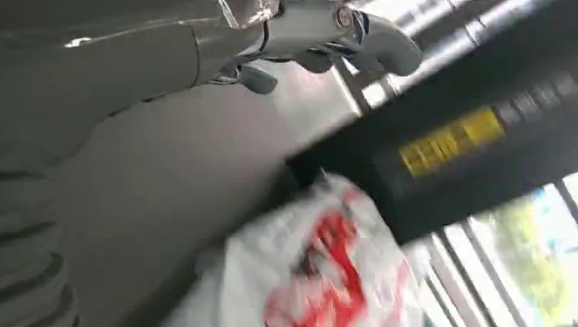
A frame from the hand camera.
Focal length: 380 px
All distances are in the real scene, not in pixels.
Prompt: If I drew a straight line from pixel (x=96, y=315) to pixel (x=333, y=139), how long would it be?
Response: 264mm

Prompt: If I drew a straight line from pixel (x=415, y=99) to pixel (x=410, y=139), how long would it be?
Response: 38mm

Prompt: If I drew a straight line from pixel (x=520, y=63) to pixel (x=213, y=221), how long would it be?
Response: 286mm

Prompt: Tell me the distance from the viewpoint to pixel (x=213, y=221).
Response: 302mm

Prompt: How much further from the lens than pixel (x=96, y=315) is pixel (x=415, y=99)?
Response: 145mm

